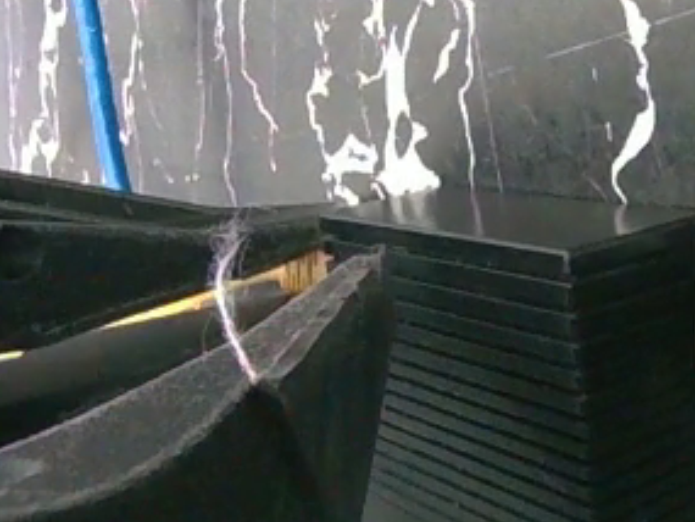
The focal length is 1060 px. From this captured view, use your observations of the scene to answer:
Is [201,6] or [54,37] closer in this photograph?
[201,6]

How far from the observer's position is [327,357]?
11.5cm

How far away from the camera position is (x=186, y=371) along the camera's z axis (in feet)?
0.349

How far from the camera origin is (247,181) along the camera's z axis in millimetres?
278

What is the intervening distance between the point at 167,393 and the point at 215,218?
0.400 ft

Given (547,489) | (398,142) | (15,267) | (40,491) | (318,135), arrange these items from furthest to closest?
(318,135), (398,142), (15,267), (547,489), (40,491)

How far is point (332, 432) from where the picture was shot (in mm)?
118

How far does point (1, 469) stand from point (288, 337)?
0.113 feet

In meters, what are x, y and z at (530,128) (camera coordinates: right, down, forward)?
(0.031, -0.023, 0.178)

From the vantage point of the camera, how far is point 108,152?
0.328m

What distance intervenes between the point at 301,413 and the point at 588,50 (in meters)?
0.084

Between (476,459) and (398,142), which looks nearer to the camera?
(476,459)

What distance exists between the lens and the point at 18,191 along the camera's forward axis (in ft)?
0.737

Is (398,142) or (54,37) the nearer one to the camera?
(398,142)

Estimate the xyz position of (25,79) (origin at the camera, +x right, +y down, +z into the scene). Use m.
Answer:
(-0.117, -0.069, 0.428)

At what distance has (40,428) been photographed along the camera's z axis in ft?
0.626

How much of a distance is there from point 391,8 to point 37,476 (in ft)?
0.477

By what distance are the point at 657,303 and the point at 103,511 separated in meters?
0.091

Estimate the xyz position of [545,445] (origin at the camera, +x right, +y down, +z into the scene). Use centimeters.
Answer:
(2.7, 2.5, 14.5)

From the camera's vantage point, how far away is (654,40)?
14.9cm

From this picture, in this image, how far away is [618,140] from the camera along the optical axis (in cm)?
16.0

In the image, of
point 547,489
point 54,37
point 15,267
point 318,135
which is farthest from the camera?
point 54,37
